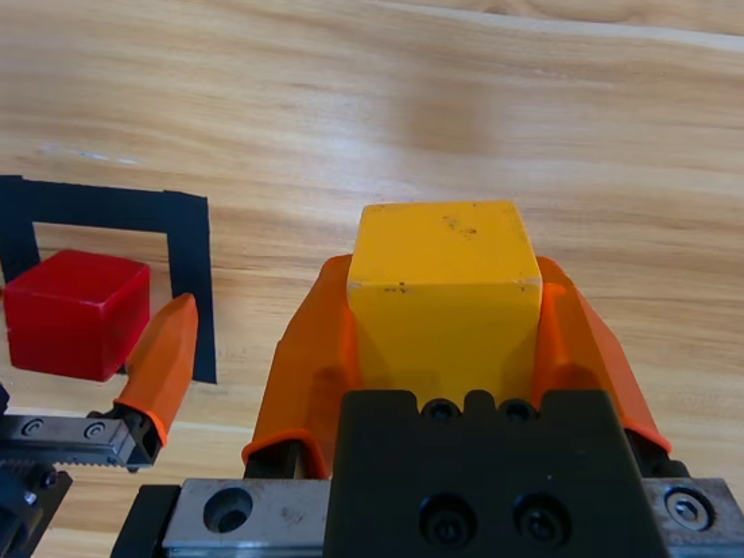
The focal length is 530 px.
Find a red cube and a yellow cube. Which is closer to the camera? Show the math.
Red cube: at (78, 307), depth ~ 20.7 cm
Yellow cube: at (444, 281), depth ~ 11.1 cm
Compare the depths: 11.1 < 20.7
Closer: yellow cube
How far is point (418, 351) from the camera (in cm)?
11.8
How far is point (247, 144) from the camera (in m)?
0.226
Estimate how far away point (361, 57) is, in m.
0.210
